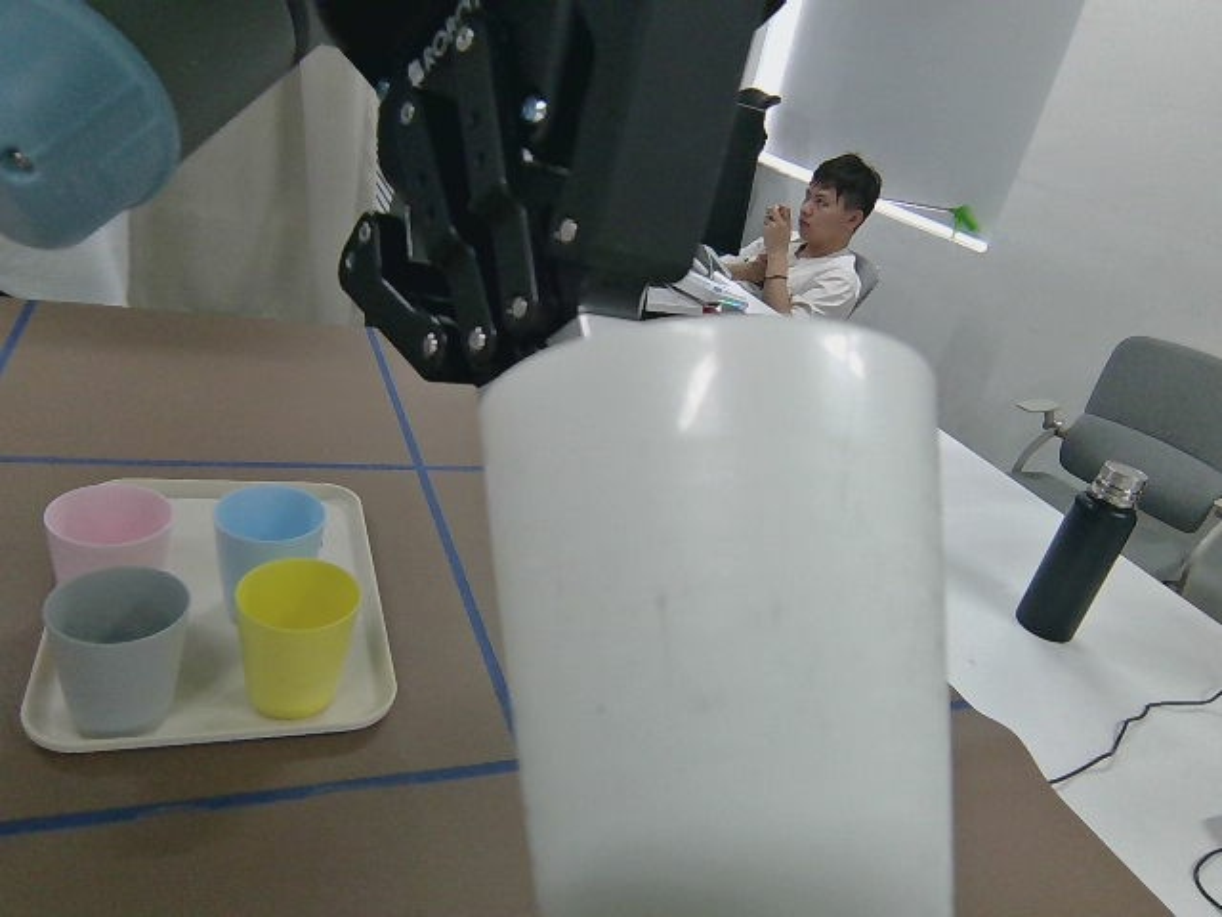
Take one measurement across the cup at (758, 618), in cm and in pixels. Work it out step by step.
Actual size ≈ 6.9 cm
Edge pixels: (502, 627), (943, 612)
Apparent size = √((943 - 502)² + (627 - 612)²) = 441 px
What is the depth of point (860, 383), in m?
0.128
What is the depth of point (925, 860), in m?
0.130
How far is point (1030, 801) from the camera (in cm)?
66.3
